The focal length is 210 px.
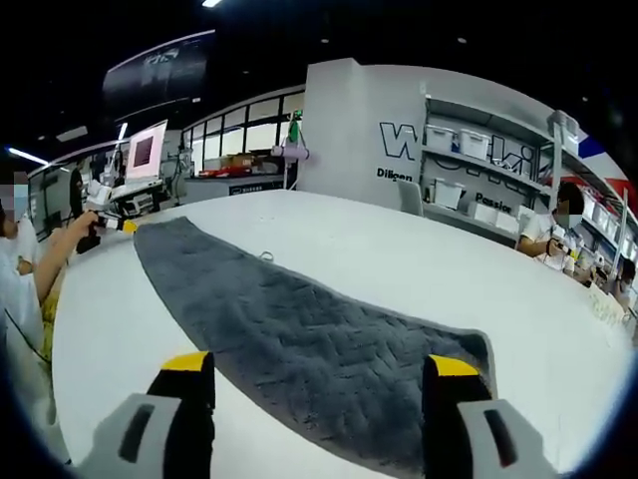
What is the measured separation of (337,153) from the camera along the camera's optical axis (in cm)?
251.0

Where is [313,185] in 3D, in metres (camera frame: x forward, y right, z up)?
(2.778, -0.089, 0.991)

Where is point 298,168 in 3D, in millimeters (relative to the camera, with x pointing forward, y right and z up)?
(2766, -303, 1254)

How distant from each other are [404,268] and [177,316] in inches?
14.77

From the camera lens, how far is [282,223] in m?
0.574

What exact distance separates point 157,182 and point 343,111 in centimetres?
250.8

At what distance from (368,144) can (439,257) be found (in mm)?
2385

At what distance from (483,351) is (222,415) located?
0.246 metres

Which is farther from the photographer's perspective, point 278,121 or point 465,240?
point 278,121

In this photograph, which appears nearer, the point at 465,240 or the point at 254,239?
the point at 254,239

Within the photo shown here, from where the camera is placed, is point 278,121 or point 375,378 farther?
point 278,121

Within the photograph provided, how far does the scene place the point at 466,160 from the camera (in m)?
1.341

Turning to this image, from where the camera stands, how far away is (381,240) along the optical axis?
511 mm

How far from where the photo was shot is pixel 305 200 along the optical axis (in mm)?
952

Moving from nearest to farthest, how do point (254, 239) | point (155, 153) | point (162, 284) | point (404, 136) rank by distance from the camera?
point (162, 284) < point (254, 239) < point (155, 153) < point (404, 136)

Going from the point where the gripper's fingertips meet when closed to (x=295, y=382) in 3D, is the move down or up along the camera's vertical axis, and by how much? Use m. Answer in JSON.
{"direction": "down", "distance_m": 0.036}

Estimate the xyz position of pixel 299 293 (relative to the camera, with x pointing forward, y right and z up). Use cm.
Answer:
(23.8, -2.3, -4.3)

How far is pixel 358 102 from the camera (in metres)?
2.122

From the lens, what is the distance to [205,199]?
2355 mm

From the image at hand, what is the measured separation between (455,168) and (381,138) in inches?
38.50

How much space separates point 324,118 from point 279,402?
2985 mm

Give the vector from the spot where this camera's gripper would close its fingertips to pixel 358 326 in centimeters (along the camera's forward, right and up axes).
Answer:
(6.8, 2.7, -1.4)

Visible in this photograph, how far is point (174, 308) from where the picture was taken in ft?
0.674

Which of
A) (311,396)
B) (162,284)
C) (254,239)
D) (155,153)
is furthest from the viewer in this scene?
(155,153)

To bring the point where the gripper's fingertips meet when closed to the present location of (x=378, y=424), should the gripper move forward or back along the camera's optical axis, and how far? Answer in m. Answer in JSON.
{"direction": "back", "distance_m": 0.026}

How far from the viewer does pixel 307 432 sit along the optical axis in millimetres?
105

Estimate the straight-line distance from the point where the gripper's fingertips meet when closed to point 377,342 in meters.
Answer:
0.066
